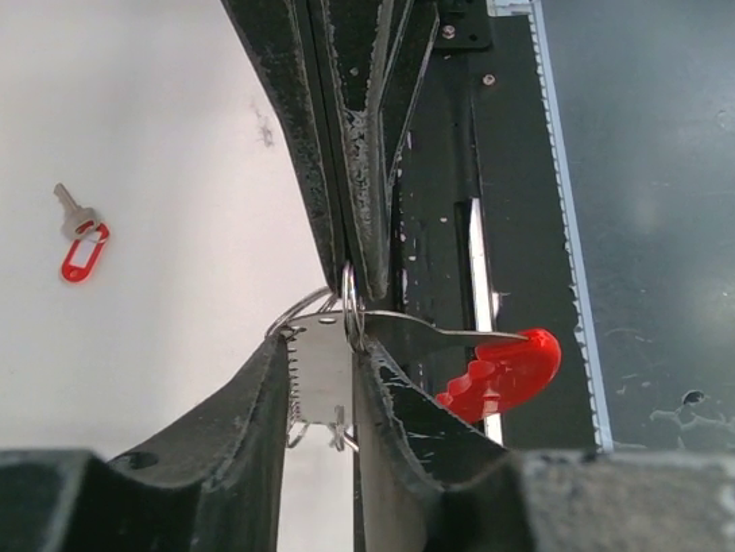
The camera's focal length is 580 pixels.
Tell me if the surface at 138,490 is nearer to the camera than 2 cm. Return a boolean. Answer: False
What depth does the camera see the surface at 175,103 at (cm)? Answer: About 45.7 cm.
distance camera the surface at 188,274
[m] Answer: About 0.405 m.
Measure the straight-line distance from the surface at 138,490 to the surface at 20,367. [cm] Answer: About 40.1 cm.
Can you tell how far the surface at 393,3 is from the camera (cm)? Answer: About 10.0 cm.
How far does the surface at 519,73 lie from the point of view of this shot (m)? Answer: About 0.478 m.
